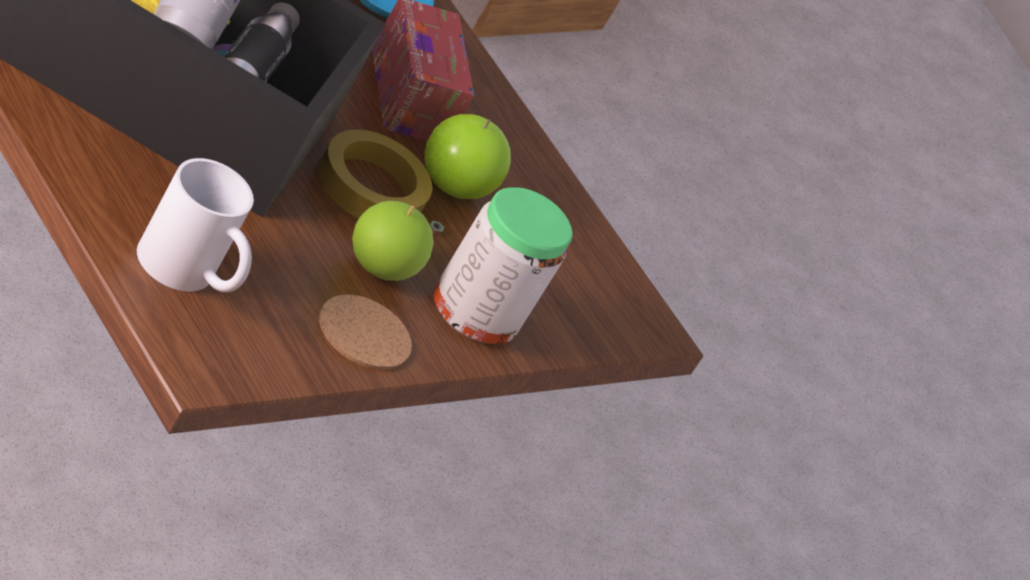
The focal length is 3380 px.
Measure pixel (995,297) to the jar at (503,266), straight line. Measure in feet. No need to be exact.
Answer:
8 feet
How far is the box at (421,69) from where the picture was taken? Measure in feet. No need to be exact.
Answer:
11 feet
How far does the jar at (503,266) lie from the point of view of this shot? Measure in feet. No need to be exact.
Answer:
10 feet
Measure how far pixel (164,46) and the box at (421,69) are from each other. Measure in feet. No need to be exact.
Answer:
1 foot
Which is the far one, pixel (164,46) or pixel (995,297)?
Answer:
Pixel (995,297)
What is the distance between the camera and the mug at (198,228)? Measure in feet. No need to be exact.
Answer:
10 feet
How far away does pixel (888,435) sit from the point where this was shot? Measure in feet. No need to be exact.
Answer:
16 feet
